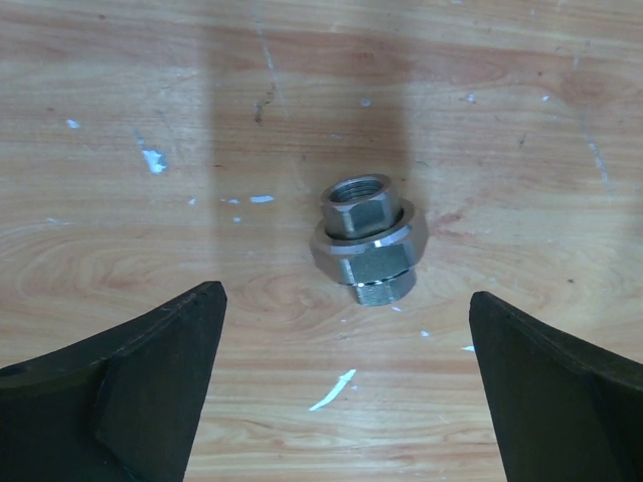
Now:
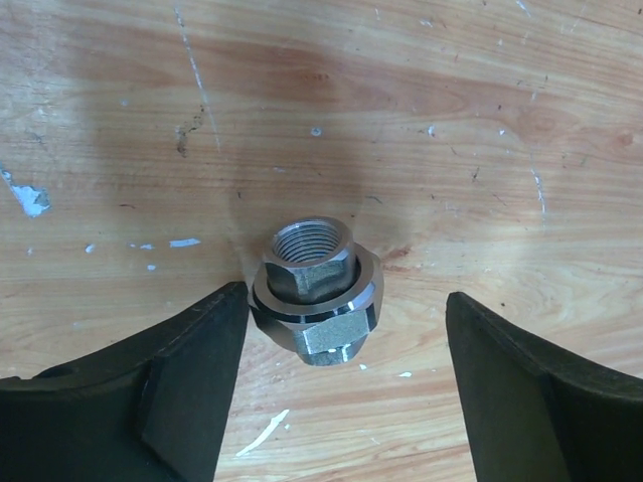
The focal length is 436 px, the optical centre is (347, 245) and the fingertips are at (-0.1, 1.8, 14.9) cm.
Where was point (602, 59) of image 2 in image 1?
out of view
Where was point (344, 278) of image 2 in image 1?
[385, 220]
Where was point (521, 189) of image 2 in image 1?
[575, 156]
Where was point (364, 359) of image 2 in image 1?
[426, 326]
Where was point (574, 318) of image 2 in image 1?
out of view
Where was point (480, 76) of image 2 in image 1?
[515, 46]
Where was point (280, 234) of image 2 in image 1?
[335, 188]
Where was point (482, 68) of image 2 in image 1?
[517, 38]
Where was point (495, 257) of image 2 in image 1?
[555, 227]
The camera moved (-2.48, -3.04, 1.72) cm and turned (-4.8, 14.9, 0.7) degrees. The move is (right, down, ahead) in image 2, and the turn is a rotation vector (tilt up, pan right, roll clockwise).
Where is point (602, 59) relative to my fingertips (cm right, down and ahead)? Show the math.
Same point in image 1: out of view, so can't triangulate
Estimated depth ≈ 15.4 cm
Right of the camera ≈ 9.1 cm
Down from the camera ≈ -6.7 cm
From the fingertips = (right, down, depth) - fingertips = (9.1, -6.7, 15.4) - (-0.1, 1.8, 14.9) = (9.2, -8.5, 0.5) cm
Between the fingers? no
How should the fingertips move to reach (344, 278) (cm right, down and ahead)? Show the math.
Same point in image 1: (385, 220)
Lens distortion: small
Without the rotation = (385, 220) rotated by (4.8, -14.9, -0.7) degrees = (270, 183)
Shift in y = 183 - 278 = -95 px
Pixels from centre = 183 - 245 = -62 px
Depth = (focal length · move down - pixels from centre · move ahead) / shift = (436 · (-3.04) - (-62) · 1.72) / (-95) = (-1325.44 - (-106.64)) / (-95) = -1218.8 / (-95) = 12.8 cm
Right of the camera = (x - centre x) · depth / focal length = (344 - 347) · 12.8 / 436 = -0.1 cm
Down from the camera = (y - centre y) · depth / focal length = (278 - 245) · 12.8 / 436 = 1.0 cm
From the fingertips = (right, down, depth) - fingertips = (-0.1, 1.0, 12.8) - (-0.1, 1.8, 14.9) = (0.0, -0.8, -2.1) cm
Between the fingers? no
